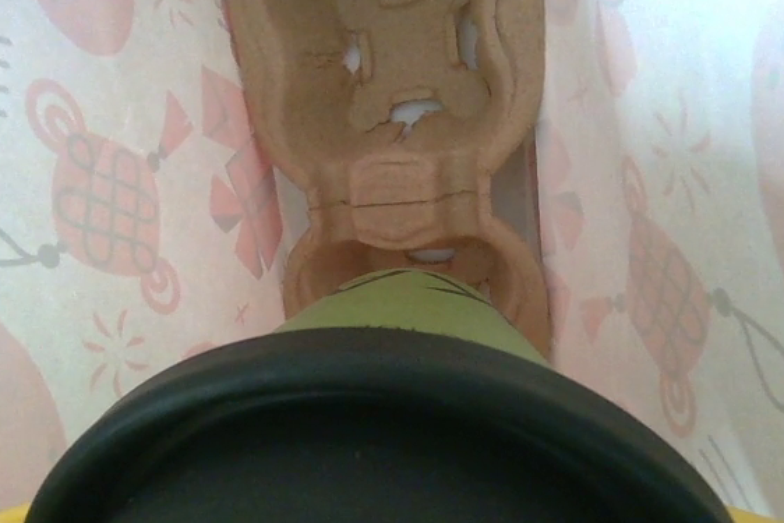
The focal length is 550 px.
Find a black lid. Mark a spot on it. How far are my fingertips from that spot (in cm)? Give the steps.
Where the fingertips would meet: pixel (358, 513), depth: about 9.3 cm
Black lid: pixel (401, 483), depth: about 5.2 cm
Forward = object depth - fingertip depth = 5.2 - 9.3 = -4.1 cm
Right of the fingertips: about 0.3 cm
Down from the fingertips: about -1.8 cm
Total distance = sqrt(forward^2 + right^2 + down^2) = sqrt((-4.1)^2 + 0.3^2 + (-1.8)^2) = 4.5 cm
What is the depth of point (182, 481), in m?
0.058
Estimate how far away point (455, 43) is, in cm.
21.5
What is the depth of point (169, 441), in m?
0.063
